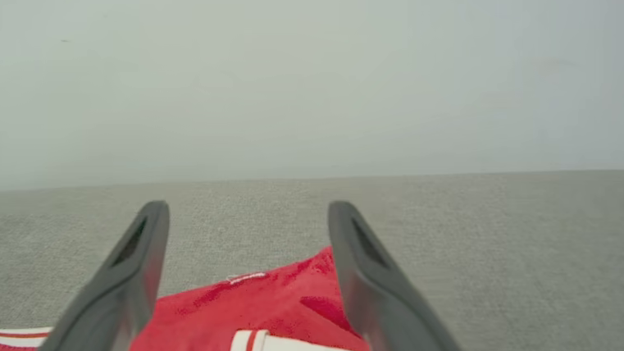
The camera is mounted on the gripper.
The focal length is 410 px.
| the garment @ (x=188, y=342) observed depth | 0.222 m |
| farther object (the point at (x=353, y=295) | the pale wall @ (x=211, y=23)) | the pale wall @ (x=211, y=23) |
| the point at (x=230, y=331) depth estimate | 0.229 m |
